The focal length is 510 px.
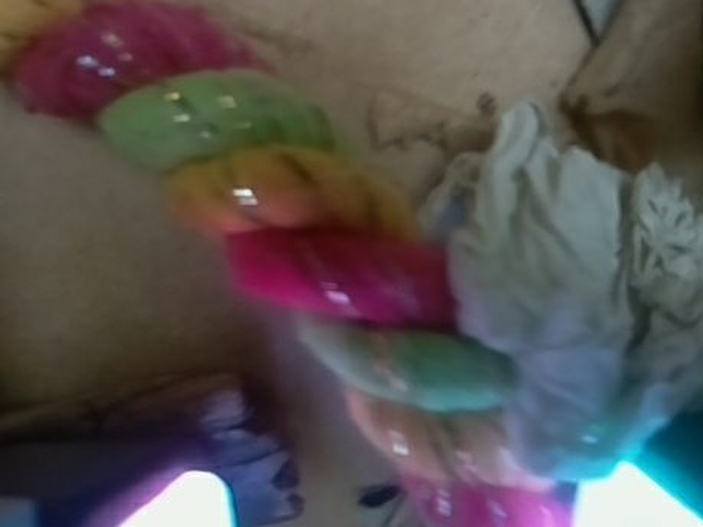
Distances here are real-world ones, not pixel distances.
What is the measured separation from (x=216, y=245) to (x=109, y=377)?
0.088 ft

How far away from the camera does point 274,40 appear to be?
6.6 centimetres

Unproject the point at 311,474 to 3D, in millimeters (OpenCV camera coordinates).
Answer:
(-7, 34, 80)

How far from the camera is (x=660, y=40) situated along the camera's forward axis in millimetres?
64

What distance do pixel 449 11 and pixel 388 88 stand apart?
12 mm

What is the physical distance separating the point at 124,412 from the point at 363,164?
0.151 feet

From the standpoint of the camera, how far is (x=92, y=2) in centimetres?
5.7

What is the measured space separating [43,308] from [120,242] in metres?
0.02

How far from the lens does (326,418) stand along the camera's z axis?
0.08 meters

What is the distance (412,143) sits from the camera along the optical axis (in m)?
0.07

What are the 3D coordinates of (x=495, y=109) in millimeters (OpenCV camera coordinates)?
(20, -21, 68)

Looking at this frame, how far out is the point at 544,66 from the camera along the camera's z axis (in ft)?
0.22

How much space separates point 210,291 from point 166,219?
0.01 metres

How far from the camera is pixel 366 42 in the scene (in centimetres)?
6.6

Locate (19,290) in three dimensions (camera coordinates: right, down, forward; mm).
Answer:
(-48, 4, 73)

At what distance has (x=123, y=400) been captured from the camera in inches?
2.61

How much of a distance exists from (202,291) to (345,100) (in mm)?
33

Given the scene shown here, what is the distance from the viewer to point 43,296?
0.239 feet

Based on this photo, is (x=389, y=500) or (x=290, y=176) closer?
(x=290, y=176)
